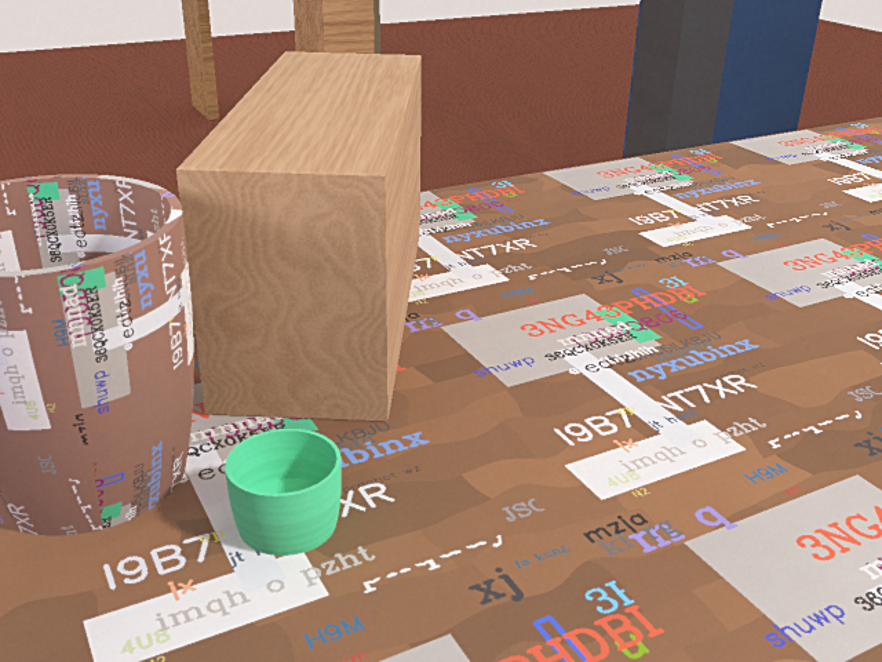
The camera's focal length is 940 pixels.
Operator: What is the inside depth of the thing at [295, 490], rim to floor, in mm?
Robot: 18
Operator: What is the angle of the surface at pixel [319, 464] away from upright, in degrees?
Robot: 3
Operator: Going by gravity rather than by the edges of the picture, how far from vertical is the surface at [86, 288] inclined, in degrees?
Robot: 0
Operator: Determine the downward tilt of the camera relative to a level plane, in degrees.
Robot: 28
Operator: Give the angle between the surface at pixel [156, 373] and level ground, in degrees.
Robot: 86
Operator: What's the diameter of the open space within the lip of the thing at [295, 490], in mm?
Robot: 33
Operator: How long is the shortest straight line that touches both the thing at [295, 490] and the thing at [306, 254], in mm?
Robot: 42
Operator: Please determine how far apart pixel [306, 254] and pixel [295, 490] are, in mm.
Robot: 80
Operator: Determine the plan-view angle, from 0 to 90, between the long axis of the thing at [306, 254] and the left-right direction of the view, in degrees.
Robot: 87
